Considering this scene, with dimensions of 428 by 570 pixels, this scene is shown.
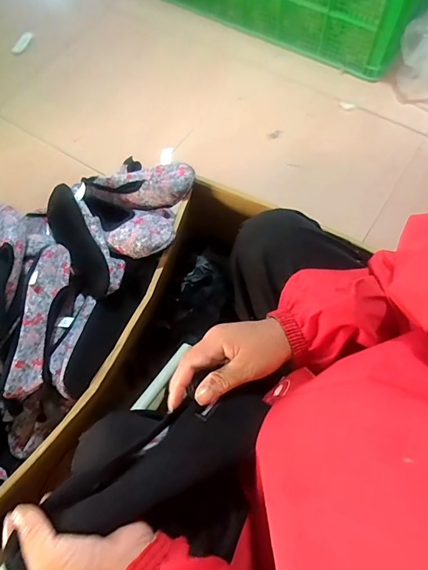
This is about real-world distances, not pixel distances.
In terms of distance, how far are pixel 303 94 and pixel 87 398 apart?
3.579 ft

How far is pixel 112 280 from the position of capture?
680 mm

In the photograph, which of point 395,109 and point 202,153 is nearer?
point 395,109

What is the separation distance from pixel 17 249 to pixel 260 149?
88.6 cm

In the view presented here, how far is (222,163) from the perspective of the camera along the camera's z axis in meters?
1.372

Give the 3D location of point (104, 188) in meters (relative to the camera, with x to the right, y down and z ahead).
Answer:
(-0.218, -0.193, 0.785)

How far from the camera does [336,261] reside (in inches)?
20.33

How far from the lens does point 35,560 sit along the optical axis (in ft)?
0.987

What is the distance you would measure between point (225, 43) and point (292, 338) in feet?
3.927

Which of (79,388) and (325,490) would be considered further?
(79,388)

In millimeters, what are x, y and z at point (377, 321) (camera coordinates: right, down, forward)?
(165, 37, 400)

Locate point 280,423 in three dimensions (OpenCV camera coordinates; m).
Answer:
(0.058, 0.121, 0.344)

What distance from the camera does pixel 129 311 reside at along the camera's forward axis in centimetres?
72.2

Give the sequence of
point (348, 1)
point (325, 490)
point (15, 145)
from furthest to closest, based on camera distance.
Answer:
1. point (15, 145)
2. point (348, 1)
3. point (325, 490)

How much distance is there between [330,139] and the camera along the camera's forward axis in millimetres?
1258

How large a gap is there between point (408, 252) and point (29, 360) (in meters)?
0.571

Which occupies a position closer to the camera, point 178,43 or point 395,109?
point 395,109

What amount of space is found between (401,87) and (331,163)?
28.5cm

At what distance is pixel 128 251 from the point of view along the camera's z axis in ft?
2.260

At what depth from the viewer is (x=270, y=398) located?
1.646ft

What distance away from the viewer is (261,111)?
1.257 metres

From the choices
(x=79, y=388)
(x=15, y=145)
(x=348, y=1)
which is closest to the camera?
(x=79, y=388)

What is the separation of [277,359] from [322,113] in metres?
1.091
